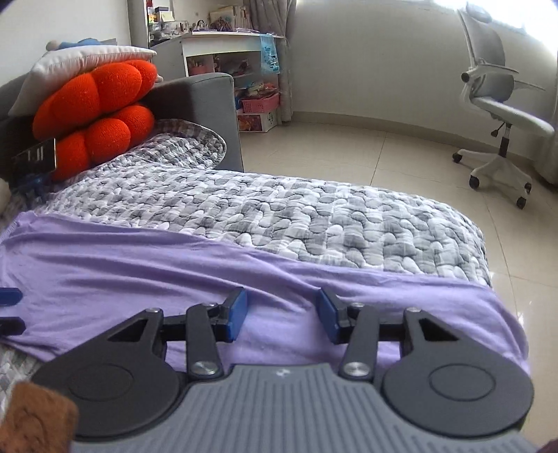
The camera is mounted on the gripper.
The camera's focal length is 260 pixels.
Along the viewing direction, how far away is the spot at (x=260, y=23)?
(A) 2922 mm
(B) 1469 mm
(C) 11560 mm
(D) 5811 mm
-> (B)
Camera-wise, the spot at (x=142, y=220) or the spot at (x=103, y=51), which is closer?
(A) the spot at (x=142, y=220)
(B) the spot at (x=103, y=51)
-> (A)
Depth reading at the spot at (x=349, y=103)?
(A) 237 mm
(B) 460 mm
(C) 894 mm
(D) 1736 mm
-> (D)
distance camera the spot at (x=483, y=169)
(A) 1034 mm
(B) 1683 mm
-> (A)
